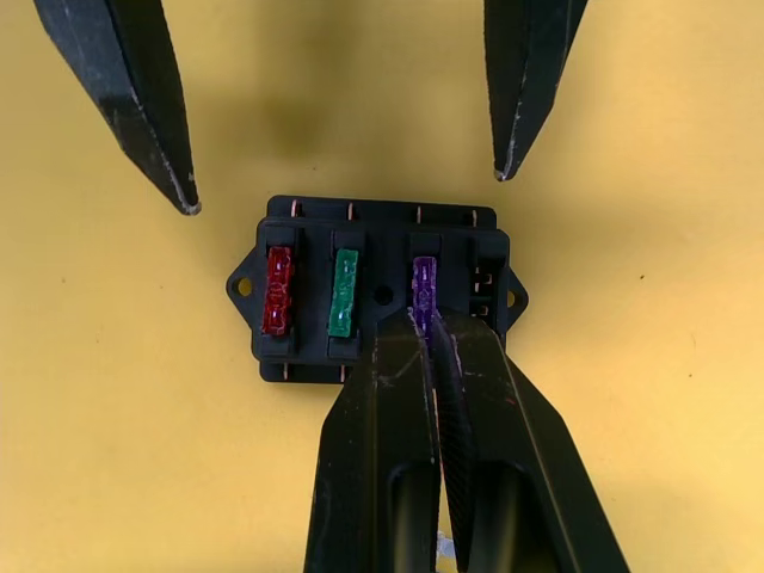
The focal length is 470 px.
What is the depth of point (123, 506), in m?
0.134
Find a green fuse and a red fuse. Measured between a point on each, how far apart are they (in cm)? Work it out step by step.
Green fuse: pixel (343, 295), depth ~ 11.8 cm
Red fuse: pixel (277, 305), depth ~ 11.9 cm
Gap in the image plane ~ 1.7 cm
Depth gap = 11.9 - 11.8 = 0.1 cm
Distance = sqrt(gap in the image plane**2 + depth gap**2) = sqrt(1.7**2 + 0.1**2) = 1.7 cm
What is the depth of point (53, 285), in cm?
13.4
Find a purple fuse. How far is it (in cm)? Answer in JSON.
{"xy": [425, 265], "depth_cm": 11.6}
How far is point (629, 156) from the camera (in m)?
0.143
